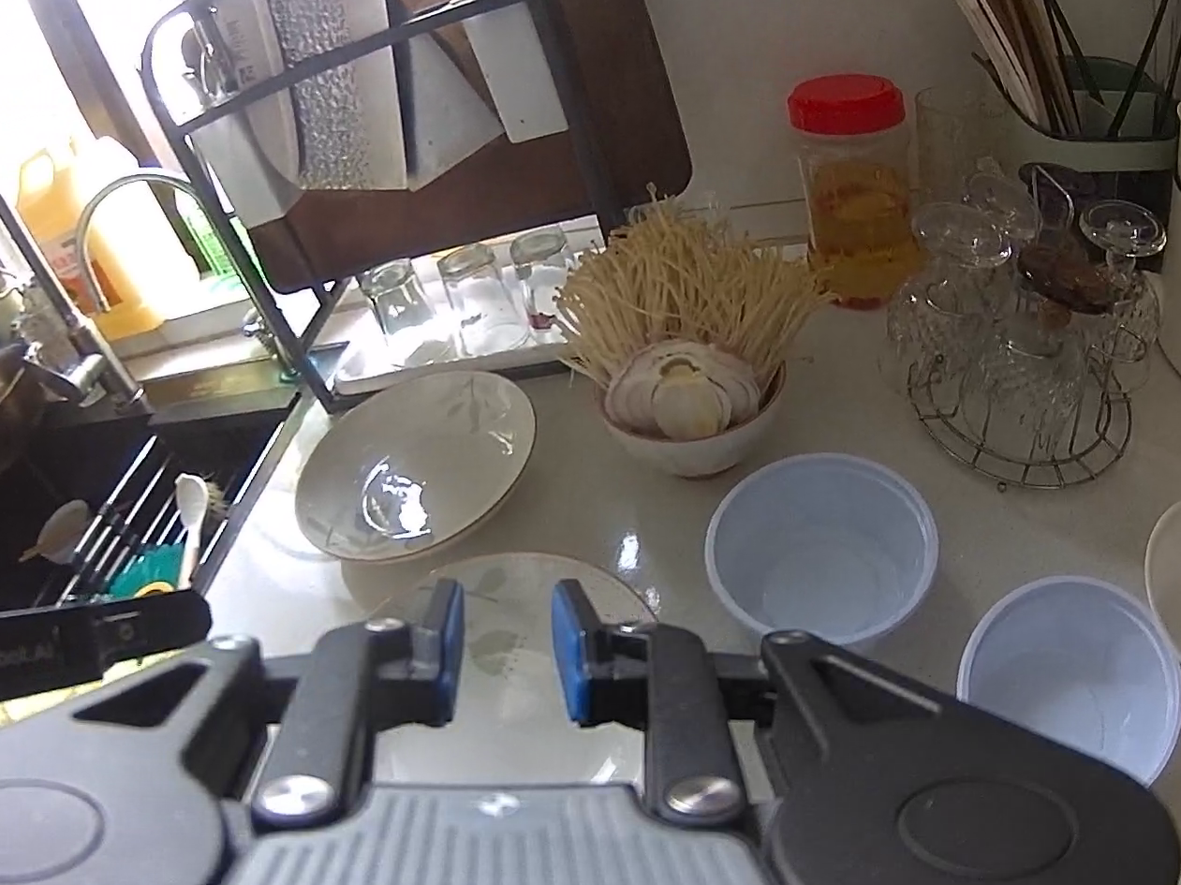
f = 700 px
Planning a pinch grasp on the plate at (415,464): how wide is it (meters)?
0.185
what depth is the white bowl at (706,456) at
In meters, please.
0.376
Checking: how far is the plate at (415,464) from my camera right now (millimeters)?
532
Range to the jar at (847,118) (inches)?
16.4
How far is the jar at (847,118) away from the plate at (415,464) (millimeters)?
417
